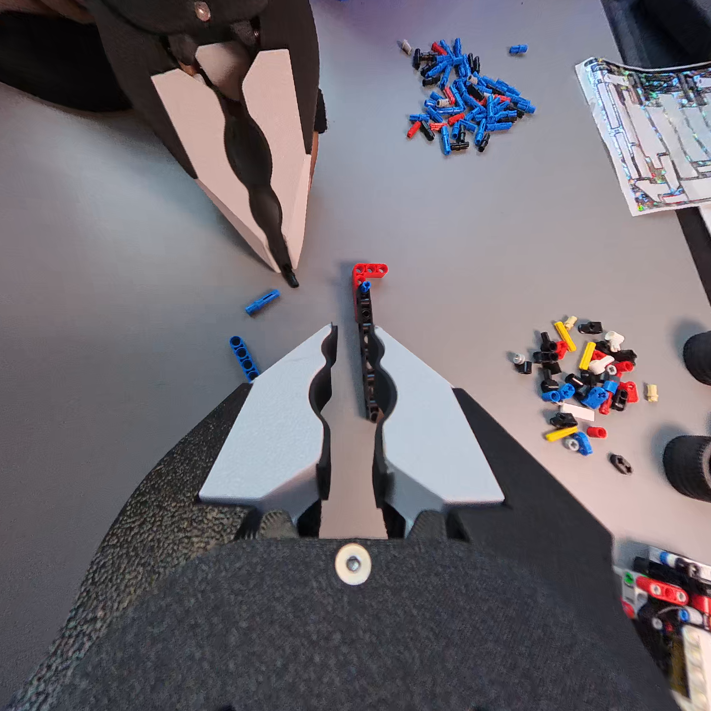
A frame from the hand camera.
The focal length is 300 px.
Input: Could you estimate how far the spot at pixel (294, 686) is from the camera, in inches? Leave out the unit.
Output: 1.5
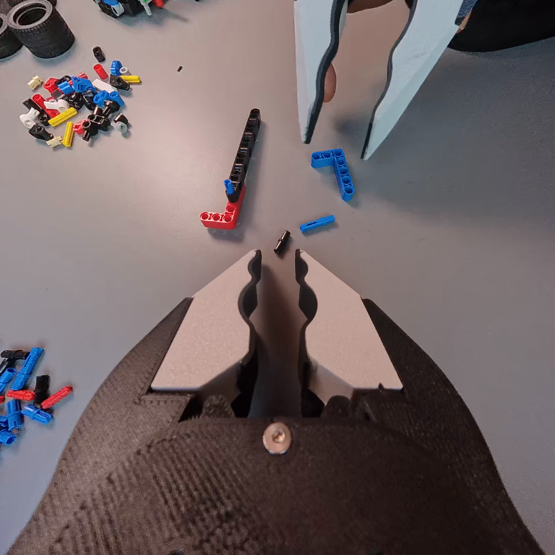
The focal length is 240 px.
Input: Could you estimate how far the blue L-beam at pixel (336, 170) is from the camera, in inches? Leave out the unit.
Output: 6.7
